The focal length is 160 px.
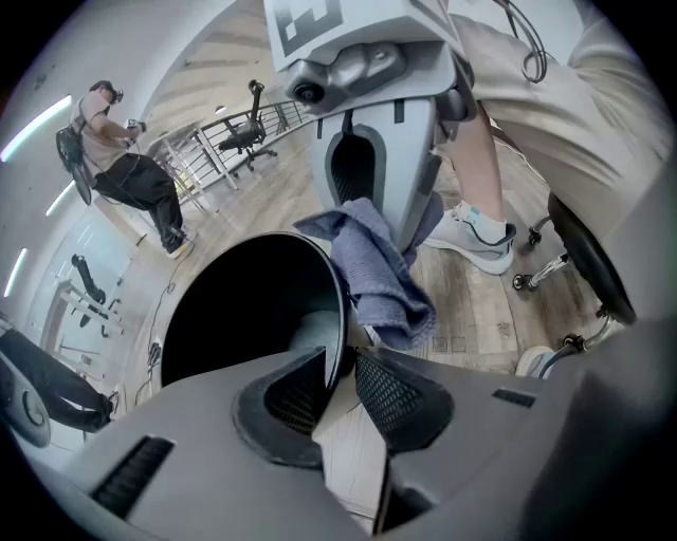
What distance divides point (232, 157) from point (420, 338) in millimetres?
3735

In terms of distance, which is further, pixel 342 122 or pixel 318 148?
pixel 318 148

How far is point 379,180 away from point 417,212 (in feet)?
0.097

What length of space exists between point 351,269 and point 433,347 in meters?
0.293

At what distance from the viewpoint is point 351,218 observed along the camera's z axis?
3.66 inches

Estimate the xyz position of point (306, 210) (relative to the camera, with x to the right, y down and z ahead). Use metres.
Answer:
(-0.147, -0.264, 0.672)

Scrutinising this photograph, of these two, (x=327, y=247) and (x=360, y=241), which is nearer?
(x=360, y=241)

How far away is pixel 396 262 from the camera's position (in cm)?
8.8

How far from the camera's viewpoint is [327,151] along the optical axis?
101mm

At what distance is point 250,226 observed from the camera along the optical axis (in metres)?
0.753

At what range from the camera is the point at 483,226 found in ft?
0.838

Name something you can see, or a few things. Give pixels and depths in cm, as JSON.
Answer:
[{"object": "black round plastic trash bin", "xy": [244, 316], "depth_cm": 21.6}]

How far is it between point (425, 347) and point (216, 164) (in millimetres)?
3605

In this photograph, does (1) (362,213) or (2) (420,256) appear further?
(2) (420,256)

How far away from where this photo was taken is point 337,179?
0.112 metres

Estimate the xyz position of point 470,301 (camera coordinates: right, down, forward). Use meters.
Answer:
(0.285, 0.068, 0.289)

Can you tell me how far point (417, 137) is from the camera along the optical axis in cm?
5.8

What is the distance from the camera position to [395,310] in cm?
7.6
